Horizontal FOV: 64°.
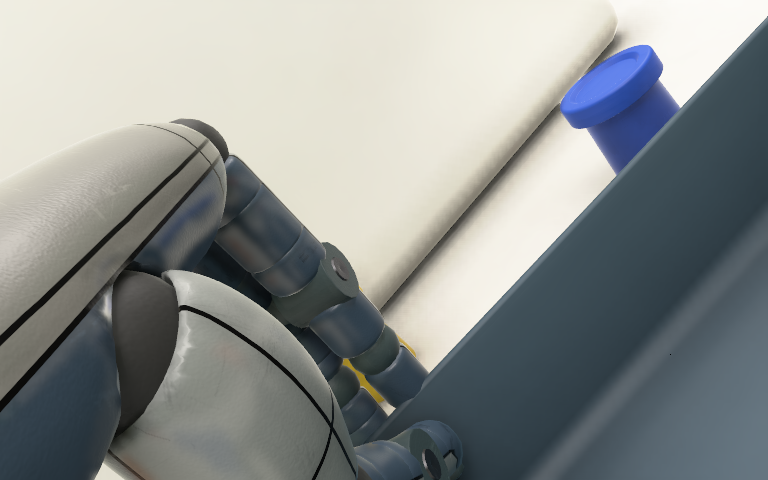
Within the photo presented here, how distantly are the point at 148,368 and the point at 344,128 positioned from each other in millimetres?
272

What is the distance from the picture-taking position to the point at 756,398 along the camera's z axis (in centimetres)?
14.7

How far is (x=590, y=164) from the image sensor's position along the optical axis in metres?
0.315

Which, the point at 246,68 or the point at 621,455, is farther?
the point at 246,68

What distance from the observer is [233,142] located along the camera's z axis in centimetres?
31.3

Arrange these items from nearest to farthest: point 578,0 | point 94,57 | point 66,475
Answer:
point 66,475 → point 94,57 → point 578,0

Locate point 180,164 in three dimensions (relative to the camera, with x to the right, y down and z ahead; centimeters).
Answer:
(-3.5, -1.3, 10.5)

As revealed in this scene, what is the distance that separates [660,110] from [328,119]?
0.168 metres

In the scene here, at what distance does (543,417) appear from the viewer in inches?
6.79

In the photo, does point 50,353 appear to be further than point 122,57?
No

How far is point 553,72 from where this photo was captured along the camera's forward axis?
0.400 meters

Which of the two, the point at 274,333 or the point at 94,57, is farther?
the point at 94,57

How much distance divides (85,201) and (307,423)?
0.043 m

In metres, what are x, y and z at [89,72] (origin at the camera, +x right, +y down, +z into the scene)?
(-0.136, -0.077, 0.286)

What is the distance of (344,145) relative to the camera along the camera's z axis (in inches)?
13.31

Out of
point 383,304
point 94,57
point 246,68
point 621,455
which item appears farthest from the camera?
point 383,304

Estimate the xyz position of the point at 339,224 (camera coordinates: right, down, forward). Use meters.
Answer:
(-0.024, -0.008, 0.336)

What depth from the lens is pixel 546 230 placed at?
0.965ft

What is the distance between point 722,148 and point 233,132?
22.1 cm

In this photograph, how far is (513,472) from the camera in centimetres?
17.1

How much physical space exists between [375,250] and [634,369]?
0.610ft

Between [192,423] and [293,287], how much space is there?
6.4 cm

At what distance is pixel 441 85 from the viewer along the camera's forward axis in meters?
0.365
